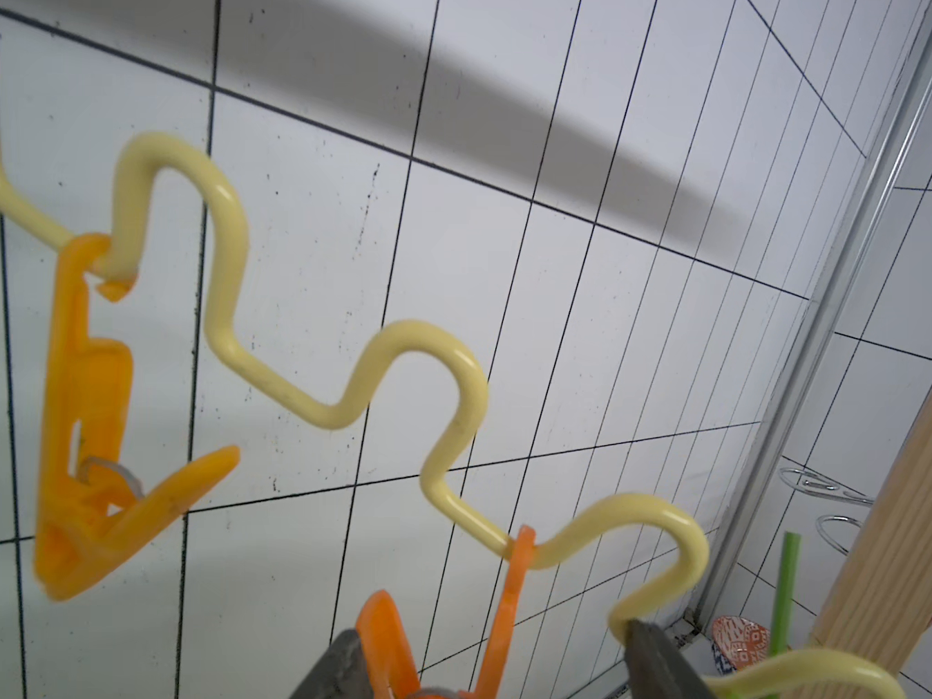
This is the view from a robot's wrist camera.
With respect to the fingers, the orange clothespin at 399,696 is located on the left.
